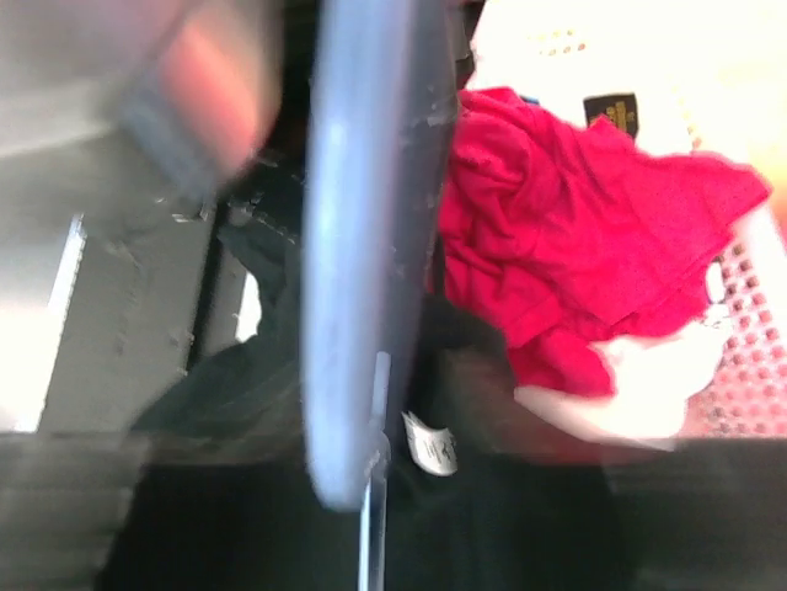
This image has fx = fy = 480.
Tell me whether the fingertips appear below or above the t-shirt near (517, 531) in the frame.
above
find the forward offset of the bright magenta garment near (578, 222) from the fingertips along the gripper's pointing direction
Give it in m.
0.162 m
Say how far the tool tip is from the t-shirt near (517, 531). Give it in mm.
93 mm
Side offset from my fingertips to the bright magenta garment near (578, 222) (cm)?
right: 12.2 cm
